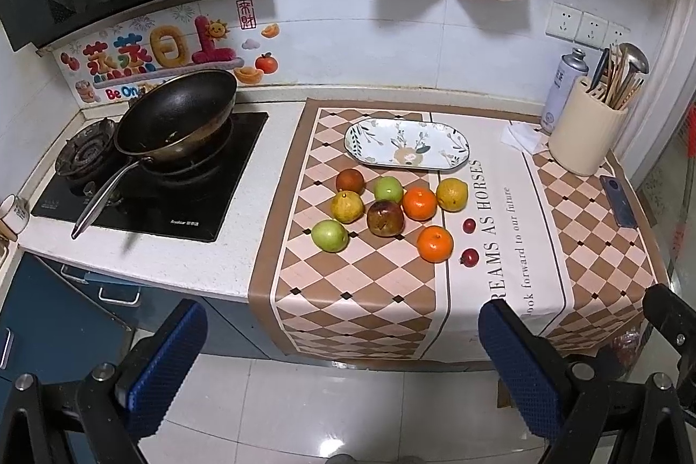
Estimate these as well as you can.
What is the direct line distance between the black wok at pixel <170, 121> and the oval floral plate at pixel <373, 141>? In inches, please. approx 20.3 inches
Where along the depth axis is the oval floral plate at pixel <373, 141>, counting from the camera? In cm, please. The depth is 74.8 centimeters.
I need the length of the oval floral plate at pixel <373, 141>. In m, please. Roughly 0.284 meters at its longest.
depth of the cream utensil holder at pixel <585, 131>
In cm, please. I'd estimate 58.7 centimeters.
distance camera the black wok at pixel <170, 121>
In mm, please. Depth: 748 millimeters.
